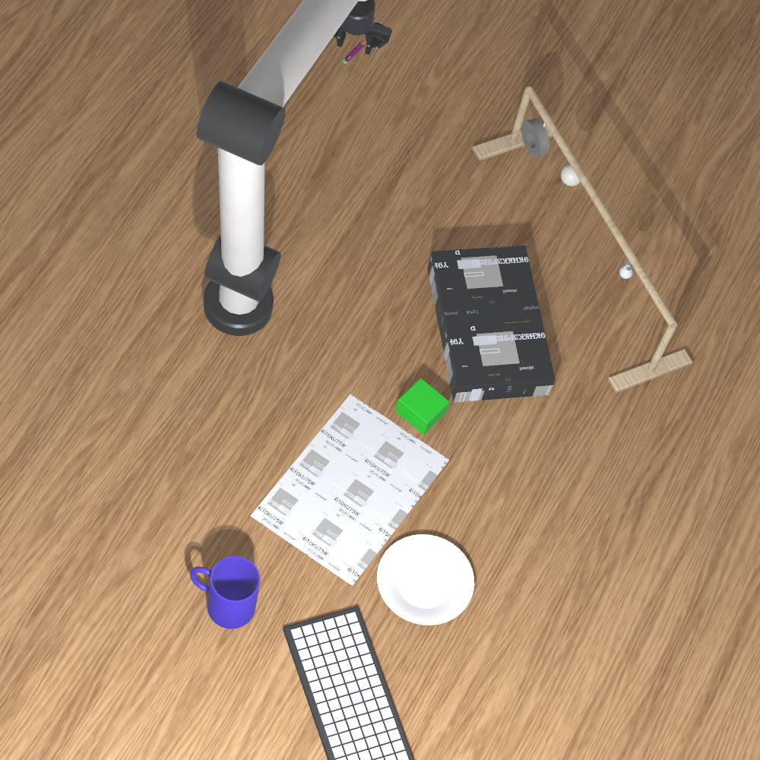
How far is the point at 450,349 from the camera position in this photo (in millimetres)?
3465

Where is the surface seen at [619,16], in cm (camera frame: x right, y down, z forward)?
(48.0, -72.8, 395.2)

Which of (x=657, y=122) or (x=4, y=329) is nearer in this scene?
(x=4, y=329)

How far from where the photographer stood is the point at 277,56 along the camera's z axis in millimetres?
2992

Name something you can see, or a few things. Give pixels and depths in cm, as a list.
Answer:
- keyboard (346, 688): 317.6 cm
- ball (569, 176): 355.6 cm

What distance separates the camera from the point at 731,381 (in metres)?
3.566

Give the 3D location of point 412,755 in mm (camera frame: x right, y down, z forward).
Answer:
(51, 597, 3136)

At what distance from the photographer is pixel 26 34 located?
374.9cm

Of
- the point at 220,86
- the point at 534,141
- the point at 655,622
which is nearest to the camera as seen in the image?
the point at 220,86

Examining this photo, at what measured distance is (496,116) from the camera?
379.2cm

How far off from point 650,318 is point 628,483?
1.133 feet

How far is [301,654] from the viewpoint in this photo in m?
3.191

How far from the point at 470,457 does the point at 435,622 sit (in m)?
0.325

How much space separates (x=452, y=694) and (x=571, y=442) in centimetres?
52.2

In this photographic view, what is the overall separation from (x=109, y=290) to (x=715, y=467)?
1.113 metres

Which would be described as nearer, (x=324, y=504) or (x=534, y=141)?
(x=324, y=504)

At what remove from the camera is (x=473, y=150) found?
147.22 inches

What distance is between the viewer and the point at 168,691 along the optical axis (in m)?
3.151
